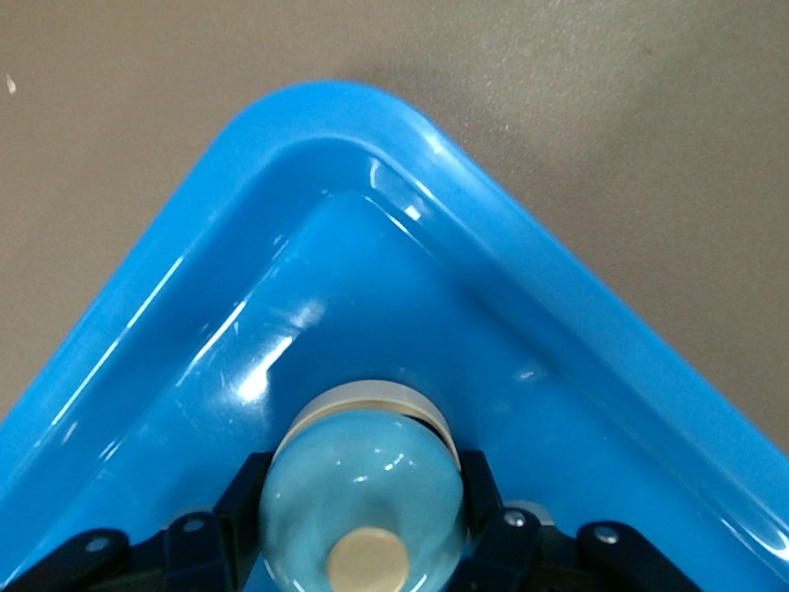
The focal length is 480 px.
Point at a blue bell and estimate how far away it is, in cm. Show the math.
Position in the image: (360, 495)
Opposite edges: (263, 485), (462, 485)
Size in the image = 462 − 263 = 199 px
Physical size ≈ 5.3 cm
Depth = focal length × physical size / size in the image = 480 × 5.3 / 199 = 12.8 cm
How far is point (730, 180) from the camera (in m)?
0.135
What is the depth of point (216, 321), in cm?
14.7
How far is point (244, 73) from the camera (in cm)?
14.2
